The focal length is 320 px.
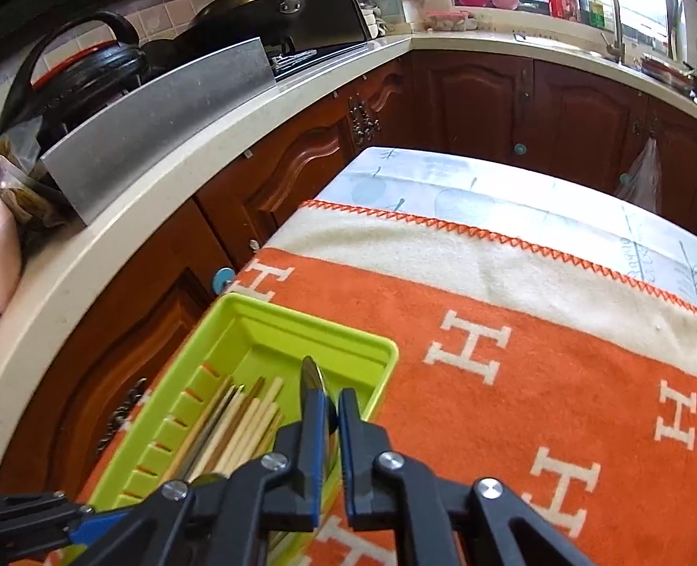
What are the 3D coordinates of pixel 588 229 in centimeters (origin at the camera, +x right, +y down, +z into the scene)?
(23.2, -5.7, 24.5)

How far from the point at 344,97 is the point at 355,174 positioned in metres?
0.27

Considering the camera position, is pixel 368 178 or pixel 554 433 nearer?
pixel 554 433

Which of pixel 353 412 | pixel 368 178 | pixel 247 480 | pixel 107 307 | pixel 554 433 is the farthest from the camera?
pixel 368 178

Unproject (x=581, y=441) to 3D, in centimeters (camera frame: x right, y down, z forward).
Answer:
(13.8, 8.6, 13.4)

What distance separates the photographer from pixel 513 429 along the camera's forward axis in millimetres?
151

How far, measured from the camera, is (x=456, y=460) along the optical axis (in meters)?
0.15

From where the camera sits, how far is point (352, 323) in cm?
22.1

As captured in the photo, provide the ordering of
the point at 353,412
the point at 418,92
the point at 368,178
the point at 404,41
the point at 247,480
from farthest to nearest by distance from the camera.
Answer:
the point at 418,92 > the point at 404,41 > the point at 368,178 > the point at 353,412 > the point at 247,480

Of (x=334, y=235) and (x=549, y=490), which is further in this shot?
(x=334, y=235)

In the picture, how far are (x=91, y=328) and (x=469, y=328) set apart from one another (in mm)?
320

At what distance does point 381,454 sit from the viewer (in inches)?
3.03

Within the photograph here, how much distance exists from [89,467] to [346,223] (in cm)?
38.5

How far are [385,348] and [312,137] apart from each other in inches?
17.08

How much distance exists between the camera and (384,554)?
0.391 feet

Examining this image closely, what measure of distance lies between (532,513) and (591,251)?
0.26 meters

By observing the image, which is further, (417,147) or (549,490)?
(417,147)

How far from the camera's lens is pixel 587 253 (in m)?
0.23

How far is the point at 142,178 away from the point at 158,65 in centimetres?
61.3

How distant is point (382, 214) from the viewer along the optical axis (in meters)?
0.30

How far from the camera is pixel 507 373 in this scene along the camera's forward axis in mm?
174

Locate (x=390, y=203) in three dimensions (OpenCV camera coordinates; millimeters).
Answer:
(42, -79, 311)

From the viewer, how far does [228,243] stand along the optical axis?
381 millimetres
